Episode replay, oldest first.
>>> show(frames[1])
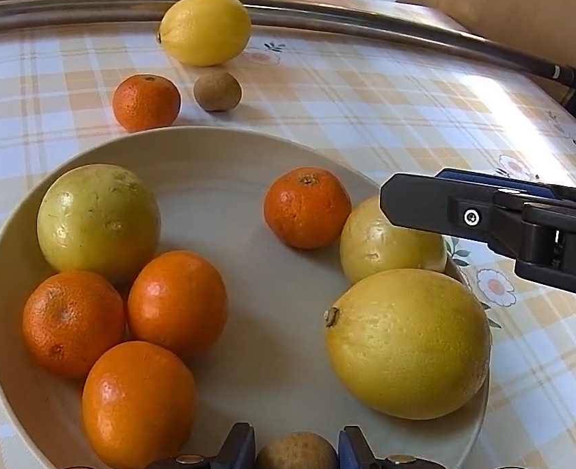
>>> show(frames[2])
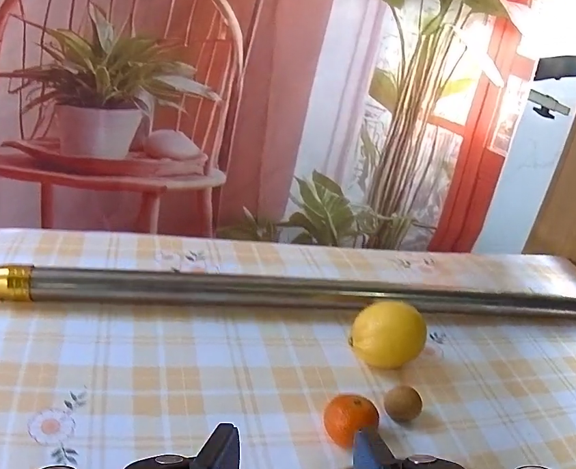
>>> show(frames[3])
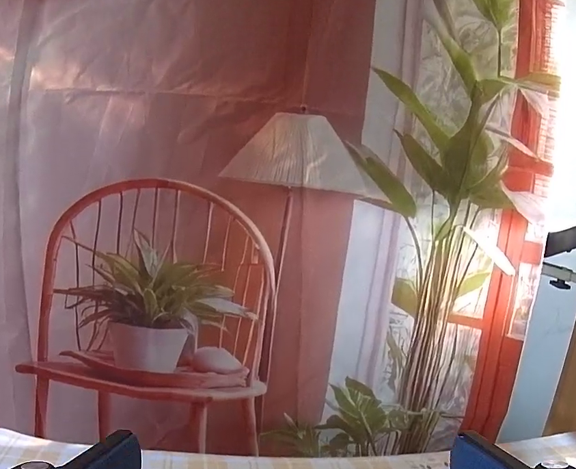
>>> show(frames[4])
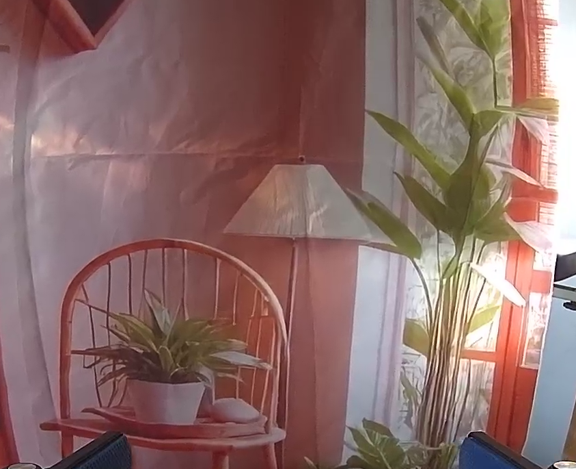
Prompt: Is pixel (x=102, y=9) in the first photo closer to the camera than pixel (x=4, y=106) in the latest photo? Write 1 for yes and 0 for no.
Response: 1

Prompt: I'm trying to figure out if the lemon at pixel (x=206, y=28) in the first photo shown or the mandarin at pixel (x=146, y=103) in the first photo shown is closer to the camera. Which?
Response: mandarin

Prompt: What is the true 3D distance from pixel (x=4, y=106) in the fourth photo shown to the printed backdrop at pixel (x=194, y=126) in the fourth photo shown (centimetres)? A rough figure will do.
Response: 35

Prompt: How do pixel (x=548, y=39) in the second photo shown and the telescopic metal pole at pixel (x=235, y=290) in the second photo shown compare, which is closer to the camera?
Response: telescopic metal pole at pixel (x=235, y=290) in the second photo shown

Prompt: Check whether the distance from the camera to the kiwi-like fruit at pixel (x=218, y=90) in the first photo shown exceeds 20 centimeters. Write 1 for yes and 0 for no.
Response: 1

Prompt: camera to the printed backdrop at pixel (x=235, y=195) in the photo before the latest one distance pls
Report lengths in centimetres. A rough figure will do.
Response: 82

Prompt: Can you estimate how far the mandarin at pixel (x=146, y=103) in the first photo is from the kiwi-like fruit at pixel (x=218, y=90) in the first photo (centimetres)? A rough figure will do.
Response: 5

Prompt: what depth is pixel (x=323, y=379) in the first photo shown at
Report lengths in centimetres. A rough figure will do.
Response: 19

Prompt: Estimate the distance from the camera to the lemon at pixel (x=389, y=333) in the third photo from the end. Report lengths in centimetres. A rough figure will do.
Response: 39

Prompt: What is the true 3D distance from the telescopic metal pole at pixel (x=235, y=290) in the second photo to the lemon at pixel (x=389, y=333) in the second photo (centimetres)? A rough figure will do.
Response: 14

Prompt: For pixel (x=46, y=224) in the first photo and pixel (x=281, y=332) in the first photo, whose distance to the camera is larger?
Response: pixel (x=281, y=332) in the first photo

